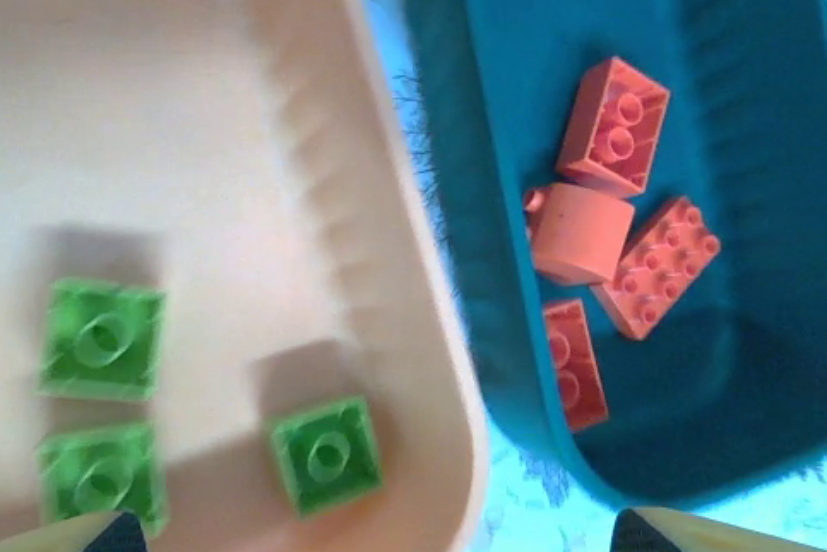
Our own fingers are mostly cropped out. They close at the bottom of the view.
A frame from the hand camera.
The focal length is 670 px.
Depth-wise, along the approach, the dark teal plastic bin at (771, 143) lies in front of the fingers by twenty-two centimetres.
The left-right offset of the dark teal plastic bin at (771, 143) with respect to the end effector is seventeen centimetres right.
